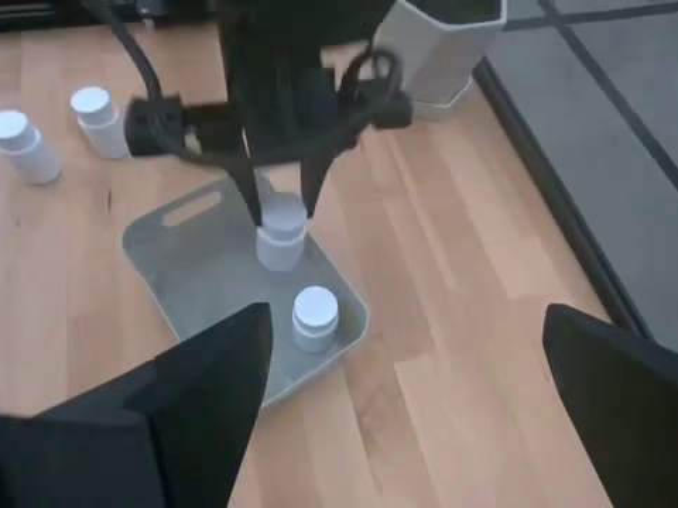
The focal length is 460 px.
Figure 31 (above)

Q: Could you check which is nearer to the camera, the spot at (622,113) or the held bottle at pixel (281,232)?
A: the held bottle at pixel (281,232)
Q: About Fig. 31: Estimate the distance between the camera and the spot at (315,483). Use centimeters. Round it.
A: 38 cm
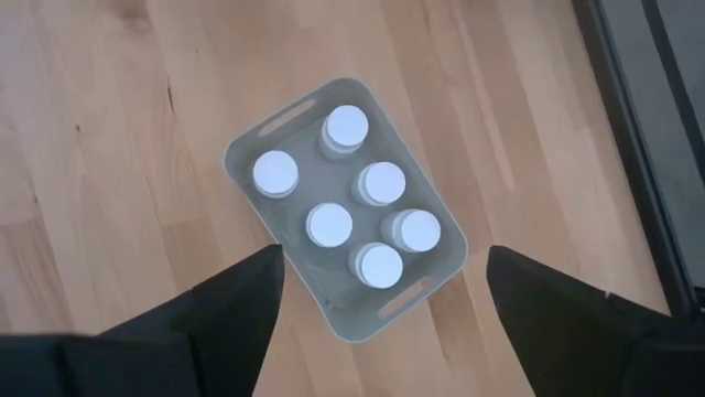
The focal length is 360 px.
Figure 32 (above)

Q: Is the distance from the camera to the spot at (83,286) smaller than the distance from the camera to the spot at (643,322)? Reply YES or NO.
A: NO
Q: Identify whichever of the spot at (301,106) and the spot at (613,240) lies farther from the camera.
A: the spot at (613,240)
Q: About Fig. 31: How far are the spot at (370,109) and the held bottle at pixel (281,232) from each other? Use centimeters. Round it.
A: 12 cm
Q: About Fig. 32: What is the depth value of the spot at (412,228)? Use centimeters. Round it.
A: 31 cm
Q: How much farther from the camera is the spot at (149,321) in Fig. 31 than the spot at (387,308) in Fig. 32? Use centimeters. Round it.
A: 8 cm
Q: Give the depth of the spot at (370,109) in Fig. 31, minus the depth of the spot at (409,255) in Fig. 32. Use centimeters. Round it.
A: -5 cm
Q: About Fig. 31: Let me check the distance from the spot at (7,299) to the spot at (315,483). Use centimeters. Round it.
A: 33 cm
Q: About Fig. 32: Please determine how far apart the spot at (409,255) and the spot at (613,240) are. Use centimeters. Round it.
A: 27 cm
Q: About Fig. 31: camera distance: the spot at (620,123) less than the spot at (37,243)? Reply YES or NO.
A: NO
